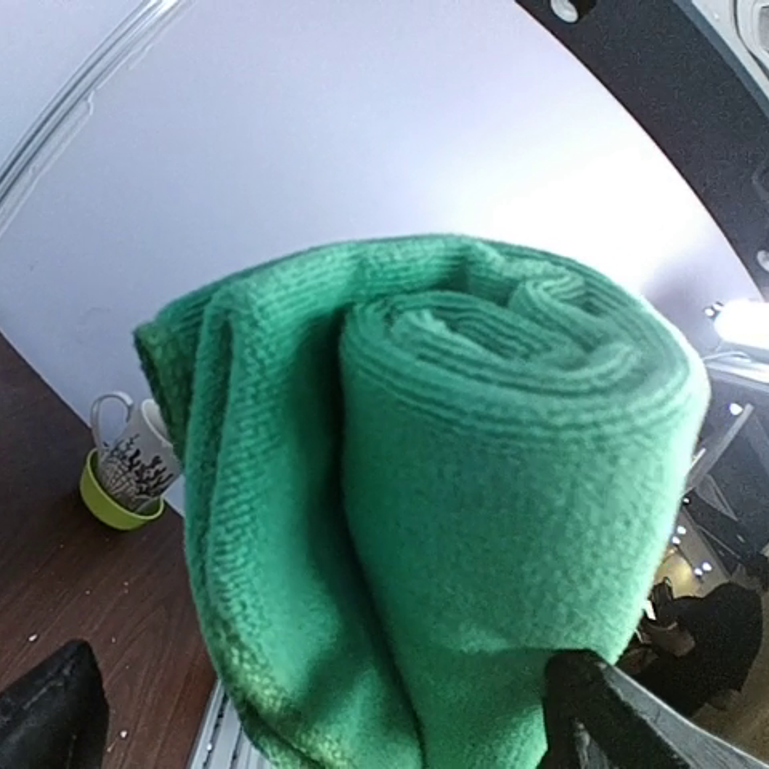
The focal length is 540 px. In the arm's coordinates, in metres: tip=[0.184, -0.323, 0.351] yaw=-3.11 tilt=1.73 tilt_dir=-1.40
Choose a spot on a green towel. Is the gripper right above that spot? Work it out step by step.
Green towel: pixel (423, 436)
Going straight down, the gripper lands at: (327, 680)
Offset right in the image ≈ -0.025 m (as if seen from straight overhead; perspective puts the point's pixel right of the landing spot)
Offset up in the image ≈ -0.010 m (as if seen from straight overhead; perspective puts the point's pixel above the landing spot)
Image right, in the arm's axes = (cos(yaw), sin(yaw)) = (cos(-3.11), sin(-3.11)) = (-1.000, -0.032)
Image up, in the arm's axes = (-sin(yaw), cos(yaw)) = (0.032, -1.000)
Move = offset right · image right + offset up · image up = -0.025 · (-1.000, -0.032) + (-0.010) · (0.032, -1.000) = (0.025, 0.011) m
Goal = tip + move = (0.184, -0.323) + (0.025, 0.011) = (0.209, -0.312) m
Length of the move = √(0.025² + 0.011²) = 0.027 m
Lined up (within 0.02 m)? 0.027 ≥ 0.02, so no
